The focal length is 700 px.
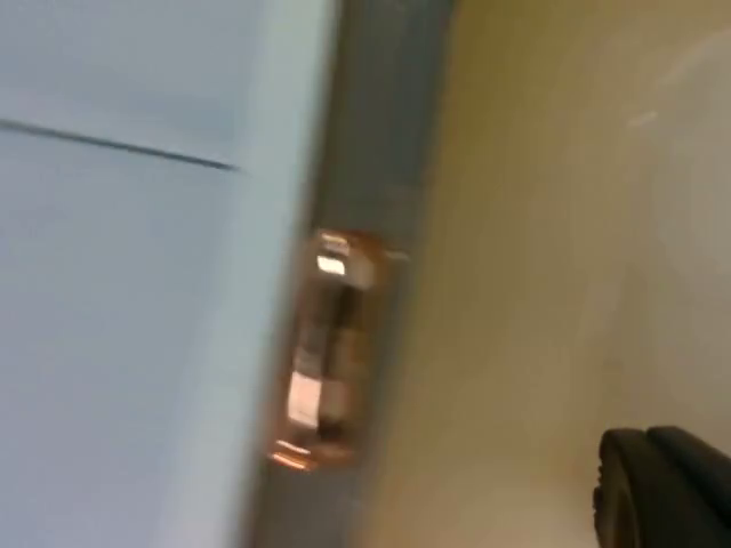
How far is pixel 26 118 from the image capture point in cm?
33.2

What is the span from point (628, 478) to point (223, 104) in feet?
1.075

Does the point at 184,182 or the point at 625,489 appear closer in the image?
the point at 625,489

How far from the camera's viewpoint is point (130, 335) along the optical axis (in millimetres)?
398

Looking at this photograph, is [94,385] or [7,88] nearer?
[7,88]

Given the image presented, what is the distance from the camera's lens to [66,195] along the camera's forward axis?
1.158 ft

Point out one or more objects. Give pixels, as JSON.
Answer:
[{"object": "amber clip", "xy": [324, 348]}]

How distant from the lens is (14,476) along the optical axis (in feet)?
1.291

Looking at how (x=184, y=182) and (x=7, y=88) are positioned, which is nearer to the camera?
(x=7, y=88)

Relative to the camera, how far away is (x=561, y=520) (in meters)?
0.362

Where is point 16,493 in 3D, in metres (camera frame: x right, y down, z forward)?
(-0.199, 0.117, 0.398)

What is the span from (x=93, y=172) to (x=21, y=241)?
48 millimetres

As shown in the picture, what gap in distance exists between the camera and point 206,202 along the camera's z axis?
0.392 metres

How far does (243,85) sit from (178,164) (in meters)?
0.056

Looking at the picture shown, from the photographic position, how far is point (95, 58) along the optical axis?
34.0 cm

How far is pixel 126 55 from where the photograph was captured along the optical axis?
1.139ft

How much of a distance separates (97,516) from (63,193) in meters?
0.204

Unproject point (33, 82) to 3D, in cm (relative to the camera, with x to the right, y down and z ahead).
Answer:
(-15.6, -9.5, 32.9)
